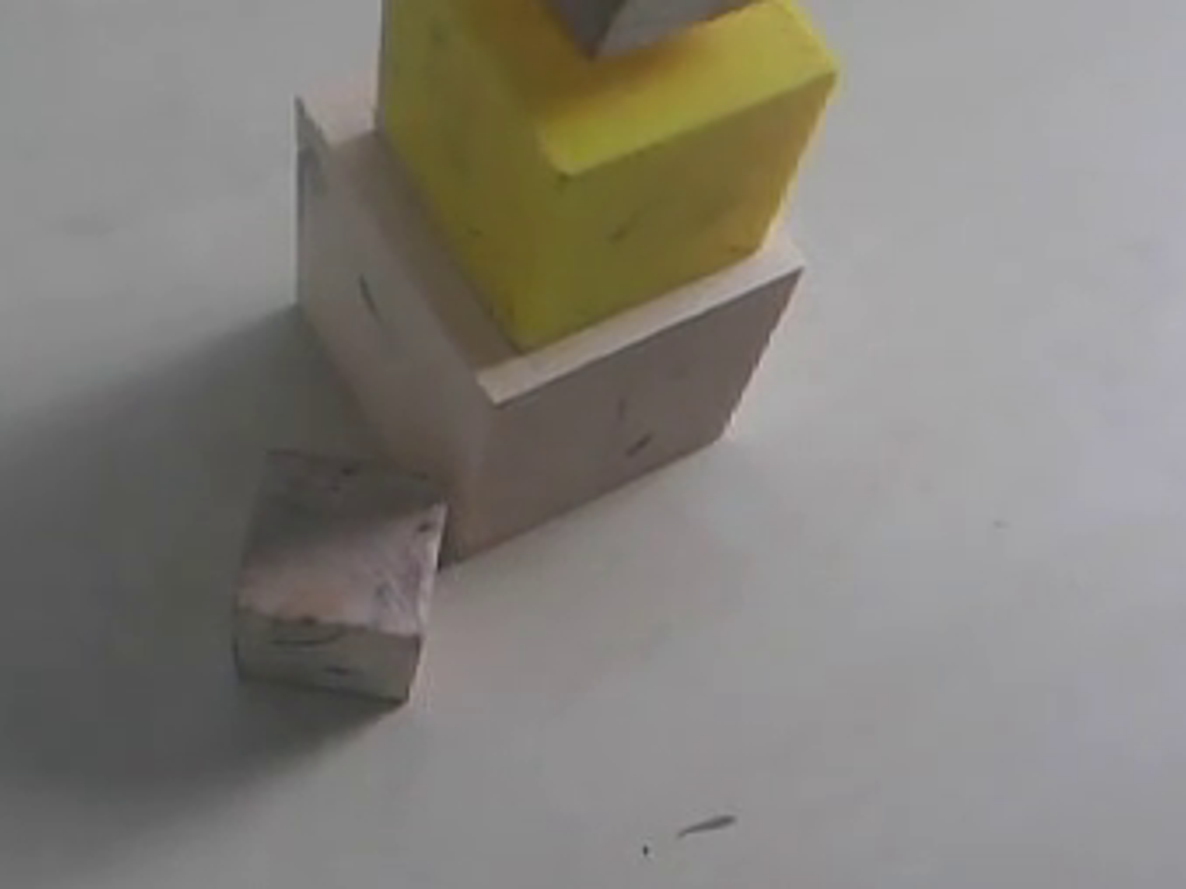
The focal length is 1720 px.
Tell me the width of the small cube @ [344, 540] in the real world. Answer: About 3.8 cm
In the actual world, the small cube @ [344, 540] is how far from the yellow cube @ [586, 183]? Answer: About 10.4 cm
Along the viewing direction, how far away is the small cube @ [344, 540]? Answer: About 36.2 cm
